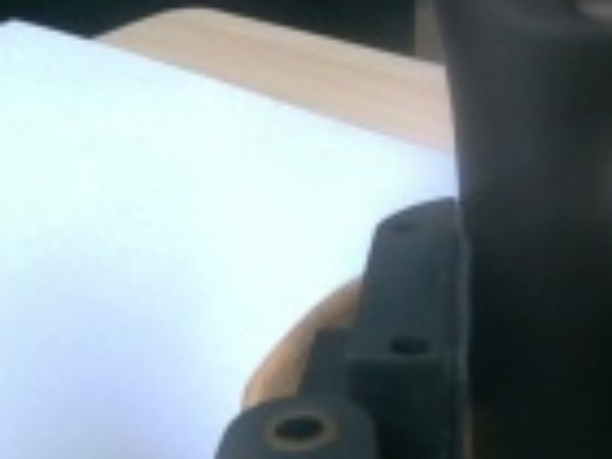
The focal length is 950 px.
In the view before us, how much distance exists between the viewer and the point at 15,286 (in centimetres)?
29.4

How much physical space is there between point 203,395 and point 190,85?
19.6cm

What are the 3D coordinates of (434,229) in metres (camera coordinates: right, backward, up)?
(0.013, -0.094, 0.000)

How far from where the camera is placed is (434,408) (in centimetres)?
7.1

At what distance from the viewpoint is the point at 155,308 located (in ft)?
0.89

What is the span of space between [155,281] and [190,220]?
0.03 meters

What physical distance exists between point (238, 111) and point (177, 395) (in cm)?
16.4

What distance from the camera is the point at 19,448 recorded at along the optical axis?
23.3cm

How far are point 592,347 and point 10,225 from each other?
269 millimetres

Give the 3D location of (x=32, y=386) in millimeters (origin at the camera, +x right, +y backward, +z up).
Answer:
(-66, -252, -39)

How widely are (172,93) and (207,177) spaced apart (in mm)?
79

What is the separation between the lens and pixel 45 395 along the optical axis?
248 mm

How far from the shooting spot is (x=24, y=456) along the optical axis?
0.23m

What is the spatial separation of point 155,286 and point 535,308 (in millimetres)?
207

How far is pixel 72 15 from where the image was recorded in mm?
1424

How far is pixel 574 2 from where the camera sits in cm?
7.6

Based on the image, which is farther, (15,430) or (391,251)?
(15,430)

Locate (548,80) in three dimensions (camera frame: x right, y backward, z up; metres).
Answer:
(0.020, -0.077, 0.012)

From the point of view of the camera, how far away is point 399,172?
0.31m
